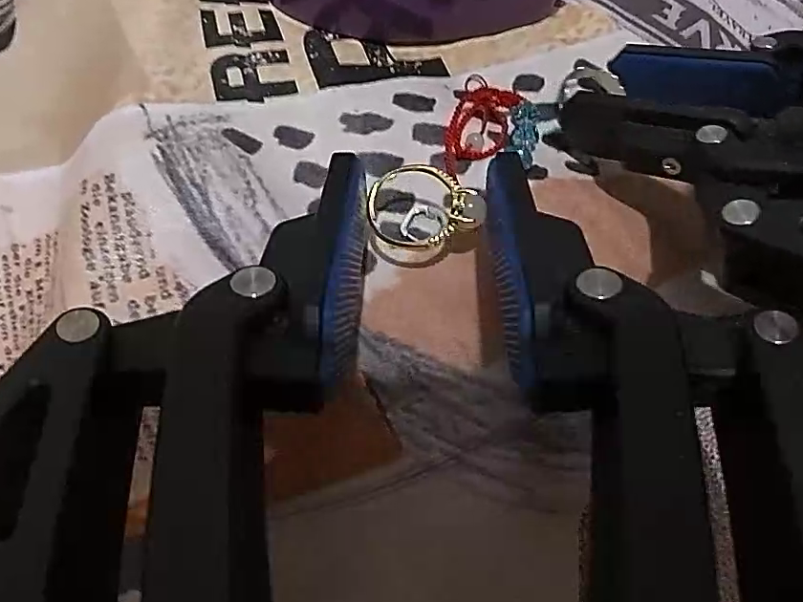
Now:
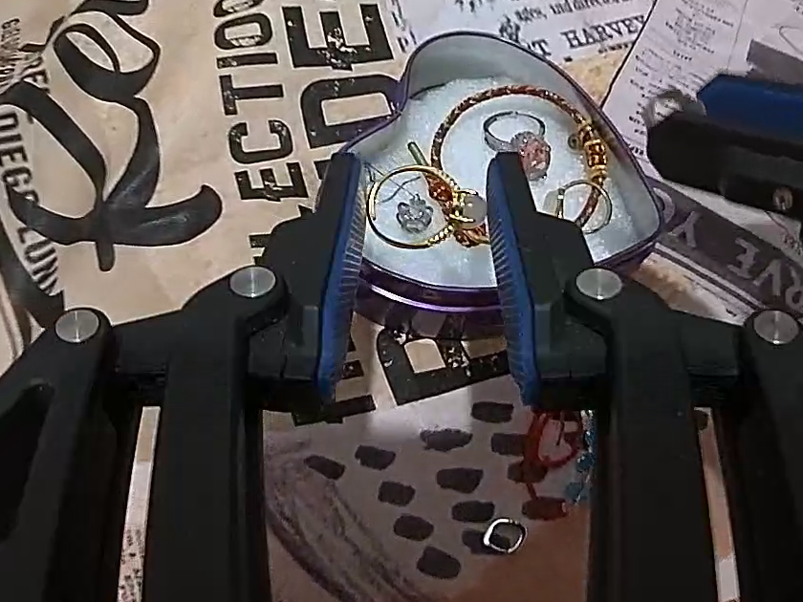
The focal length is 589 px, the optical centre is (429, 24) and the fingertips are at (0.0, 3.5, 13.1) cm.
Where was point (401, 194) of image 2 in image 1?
out of view
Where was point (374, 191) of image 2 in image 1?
out of view
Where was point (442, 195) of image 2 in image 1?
out of view
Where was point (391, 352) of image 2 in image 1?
[317, 46]
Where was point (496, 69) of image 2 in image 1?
out of view
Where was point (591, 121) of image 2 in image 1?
out of view
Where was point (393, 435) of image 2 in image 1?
[313, 116]
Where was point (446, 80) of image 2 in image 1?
out of view
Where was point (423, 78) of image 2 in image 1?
out of view
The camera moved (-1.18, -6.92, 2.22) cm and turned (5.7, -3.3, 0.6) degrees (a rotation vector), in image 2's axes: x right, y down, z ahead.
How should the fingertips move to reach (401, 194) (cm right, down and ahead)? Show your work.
In image 1: out of view, so can't triangulate
Estimated depth ≈ 16.7 cm
Right of the camera ≈ -0.8 cm
Down from the camera ≈ 5.0 cm
Offset = (right, down, depth) − fingertips = (-0.8, 5.0, 16.7) − (0.0, 3.5, 13.1) = (-0.8, 1.5, 3.6) cm
Between the fingers? no
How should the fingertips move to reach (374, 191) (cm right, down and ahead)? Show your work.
In image 1: out of view, so can't triangulate
Estimated depth ≈ 16.6 cm
Right of the camera ≈ -1.6 cm
Down from the camera ≈ 4.9 cm
Offset = (right, down, depth) − fingertips = (-1.6, 4.9, 16.6) − (0.0, 3.5, 13.1) = (-1.6, 1.4, 3.5) cm
Between the fingers? no
